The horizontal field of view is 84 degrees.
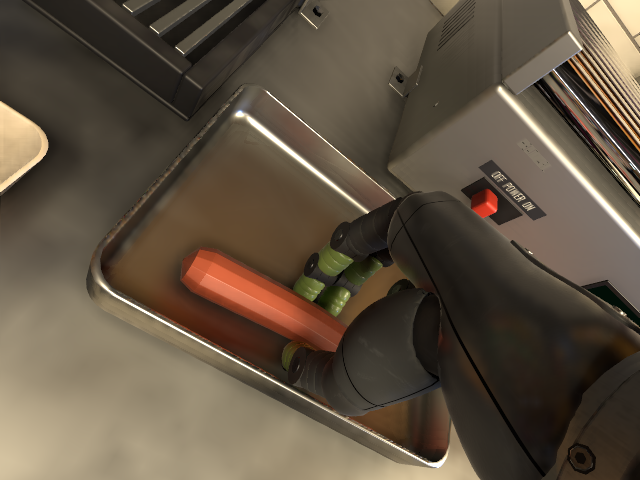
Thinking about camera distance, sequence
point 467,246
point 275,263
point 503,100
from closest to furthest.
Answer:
1. point 467,246
2. point 275,263
3. point 503,100

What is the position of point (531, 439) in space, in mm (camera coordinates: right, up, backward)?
(37, -35, -62)

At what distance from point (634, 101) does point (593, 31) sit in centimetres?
8.0

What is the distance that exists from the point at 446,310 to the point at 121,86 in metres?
0.205

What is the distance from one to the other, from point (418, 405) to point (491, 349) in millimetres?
172

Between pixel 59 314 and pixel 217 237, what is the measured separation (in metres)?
0.076

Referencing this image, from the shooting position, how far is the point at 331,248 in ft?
0.587

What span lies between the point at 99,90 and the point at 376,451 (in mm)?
243

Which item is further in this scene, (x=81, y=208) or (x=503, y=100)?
(x=503, y=100)

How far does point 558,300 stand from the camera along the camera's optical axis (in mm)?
75

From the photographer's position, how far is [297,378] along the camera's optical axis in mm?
152

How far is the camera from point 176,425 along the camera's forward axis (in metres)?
0.152

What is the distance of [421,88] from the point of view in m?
0.342

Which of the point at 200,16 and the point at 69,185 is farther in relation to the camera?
the point at 200,16

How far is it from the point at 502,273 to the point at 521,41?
0.700ft

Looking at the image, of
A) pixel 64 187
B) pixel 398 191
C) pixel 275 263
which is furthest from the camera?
pixel 398 191

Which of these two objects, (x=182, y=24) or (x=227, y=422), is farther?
(x=182, y=24)

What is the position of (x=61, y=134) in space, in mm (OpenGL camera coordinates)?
(-123, 50, -170)

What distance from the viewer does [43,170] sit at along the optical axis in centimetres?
16.0

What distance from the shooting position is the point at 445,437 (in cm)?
19.7

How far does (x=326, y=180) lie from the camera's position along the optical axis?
10.03 inches

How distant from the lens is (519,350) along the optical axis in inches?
2.76

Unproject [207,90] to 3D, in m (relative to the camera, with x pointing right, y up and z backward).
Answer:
(-0.064, 0.085, -0.203)
